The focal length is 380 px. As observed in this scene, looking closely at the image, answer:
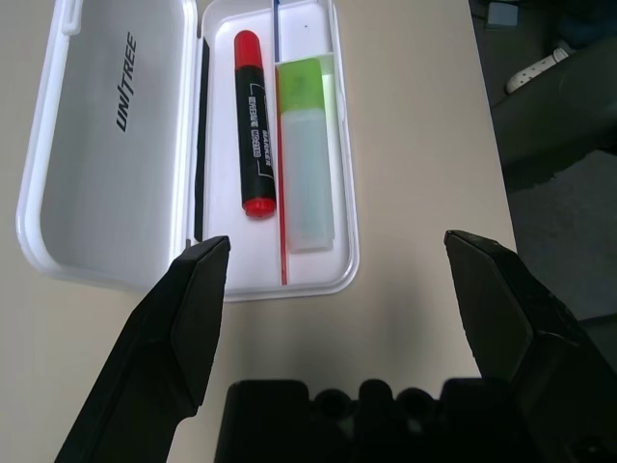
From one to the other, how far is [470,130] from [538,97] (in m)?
0.216

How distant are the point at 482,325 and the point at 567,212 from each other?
0.920 metres

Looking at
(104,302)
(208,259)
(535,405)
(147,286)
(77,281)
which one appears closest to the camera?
(535,405)

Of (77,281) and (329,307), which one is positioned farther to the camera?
(329,307)

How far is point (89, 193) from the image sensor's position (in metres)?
0.144

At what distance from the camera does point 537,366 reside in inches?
3.08

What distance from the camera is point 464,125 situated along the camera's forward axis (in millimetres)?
205

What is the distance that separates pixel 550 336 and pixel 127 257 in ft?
0.499

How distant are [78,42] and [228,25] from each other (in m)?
0.132

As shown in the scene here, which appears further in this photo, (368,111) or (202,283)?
(368,111)

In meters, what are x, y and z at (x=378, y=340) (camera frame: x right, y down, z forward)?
(0.033, 0.052, 0.181)

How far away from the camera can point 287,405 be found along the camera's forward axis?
6.7 cm

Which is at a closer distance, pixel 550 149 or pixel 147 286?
pixel 147 286

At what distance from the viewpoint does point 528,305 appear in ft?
0.263

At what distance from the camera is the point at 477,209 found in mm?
190

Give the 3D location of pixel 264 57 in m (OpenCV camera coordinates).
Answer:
(-0.028, -0.110, 0.239)

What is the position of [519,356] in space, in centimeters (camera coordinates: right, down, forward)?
(4.5, 2.7, 8.0)

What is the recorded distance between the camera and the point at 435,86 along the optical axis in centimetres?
21.5

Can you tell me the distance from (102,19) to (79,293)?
145mm

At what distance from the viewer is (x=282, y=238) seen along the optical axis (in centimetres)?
19.7

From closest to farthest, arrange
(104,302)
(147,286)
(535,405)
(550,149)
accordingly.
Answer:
(535,405) → (147,286) → (104,302) → (550,149)

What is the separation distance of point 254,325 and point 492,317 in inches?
5.01

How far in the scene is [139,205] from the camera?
0.174 metres
